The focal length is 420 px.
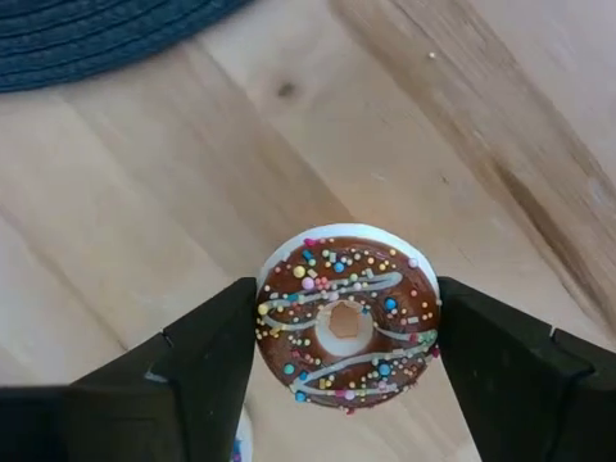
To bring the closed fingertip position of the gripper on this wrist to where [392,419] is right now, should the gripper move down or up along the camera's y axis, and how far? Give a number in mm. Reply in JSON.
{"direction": "down", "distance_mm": 44}

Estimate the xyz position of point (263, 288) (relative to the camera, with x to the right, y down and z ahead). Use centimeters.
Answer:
(-1.0, 1.3, 9.5)

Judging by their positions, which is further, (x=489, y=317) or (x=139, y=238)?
(x=139, y=238)

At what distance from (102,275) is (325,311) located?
0.085 m

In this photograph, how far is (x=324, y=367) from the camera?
100mm

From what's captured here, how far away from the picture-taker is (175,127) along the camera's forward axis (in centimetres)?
12.3

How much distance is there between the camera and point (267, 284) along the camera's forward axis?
9.5cm

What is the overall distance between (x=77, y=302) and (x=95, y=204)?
3.7cm

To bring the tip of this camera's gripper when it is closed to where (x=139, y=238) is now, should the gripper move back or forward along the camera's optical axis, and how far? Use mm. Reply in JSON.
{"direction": "forward", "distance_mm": 26}

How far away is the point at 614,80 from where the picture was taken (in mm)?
102

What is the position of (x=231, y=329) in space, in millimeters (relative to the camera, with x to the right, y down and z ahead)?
(-14, 19, 79)

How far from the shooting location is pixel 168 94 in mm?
121

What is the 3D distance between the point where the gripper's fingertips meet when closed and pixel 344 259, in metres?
0.023

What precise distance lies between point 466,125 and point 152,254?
102mm

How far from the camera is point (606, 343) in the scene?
120mm

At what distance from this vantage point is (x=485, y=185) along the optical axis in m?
0.114

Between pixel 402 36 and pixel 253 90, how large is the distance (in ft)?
0.138

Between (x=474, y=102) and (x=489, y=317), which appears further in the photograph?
(x=474, y=102)

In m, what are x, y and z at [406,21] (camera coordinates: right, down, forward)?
(0.025, -0.053, 0.106)

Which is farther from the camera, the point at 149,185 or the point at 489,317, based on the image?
the point at 149,185

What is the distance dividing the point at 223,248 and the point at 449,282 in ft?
0.222

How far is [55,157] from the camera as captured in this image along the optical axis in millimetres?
132

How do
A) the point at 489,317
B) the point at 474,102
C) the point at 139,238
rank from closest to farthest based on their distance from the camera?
the point at 489,317, the point at 474,102, the point at 139,238

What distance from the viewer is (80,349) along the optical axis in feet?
0.496

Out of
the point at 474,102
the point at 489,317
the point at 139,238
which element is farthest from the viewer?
the point at 139,238

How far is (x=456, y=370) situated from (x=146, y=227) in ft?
0.325

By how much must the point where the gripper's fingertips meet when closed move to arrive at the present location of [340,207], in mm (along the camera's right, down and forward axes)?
(-3, -25, 13)
